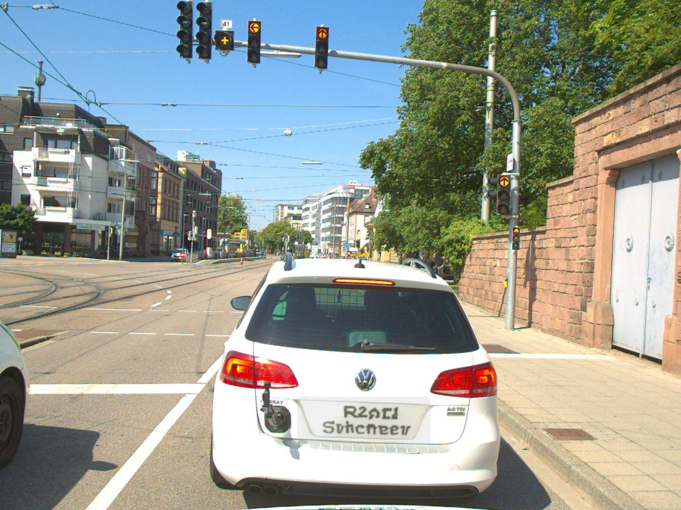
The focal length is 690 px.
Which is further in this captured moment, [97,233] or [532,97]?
[97,233]

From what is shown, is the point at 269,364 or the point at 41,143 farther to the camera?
the point at 41,143

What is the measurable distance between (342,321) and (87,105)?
17.8m

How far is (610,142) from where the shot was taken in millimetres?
11302

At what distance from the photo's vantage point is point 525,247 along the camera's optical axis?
1605 cm

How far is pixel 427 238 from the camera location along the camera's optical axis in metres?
39.4

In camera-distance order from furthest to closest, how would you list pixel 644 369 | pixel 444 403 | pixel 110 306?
pixel 110 306 > pixel 644 369 > pixel 444 403

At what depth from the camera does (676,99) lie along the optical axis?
9236 millimetres

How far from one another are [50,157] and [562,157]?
59.4 meters

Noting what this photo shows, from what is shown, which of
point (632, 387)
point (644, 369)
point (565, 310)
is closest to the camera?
point (632, 387)

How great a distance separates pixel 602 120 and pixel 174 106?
13.2 meters

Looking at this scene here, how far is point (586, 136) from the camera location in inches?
486

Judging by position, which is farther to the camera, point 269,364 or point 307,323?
point 269,364

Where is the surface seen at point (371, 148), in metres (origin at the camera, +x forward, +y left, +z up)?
(27.93, -1.25, 4.14)

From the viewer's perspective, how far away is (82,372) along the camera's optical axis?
8.22 m

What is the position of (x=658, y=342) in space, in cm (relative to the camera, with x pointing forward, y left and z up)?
(1007, -464, -122)

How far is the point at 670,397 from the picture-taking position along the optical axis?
715cm

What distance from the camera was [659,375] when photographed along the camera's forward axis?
871 centimetres

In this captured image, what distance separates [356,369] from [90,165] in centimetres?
7153

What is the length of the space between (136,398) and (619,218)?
8389 millimetres

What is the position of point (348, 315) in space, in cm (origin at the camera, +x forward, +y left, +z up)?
(383, -5, -32)

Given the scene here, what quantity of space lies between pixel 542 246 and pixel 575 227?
2119mm

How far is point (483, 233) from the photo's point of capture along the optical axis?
71.3 feet
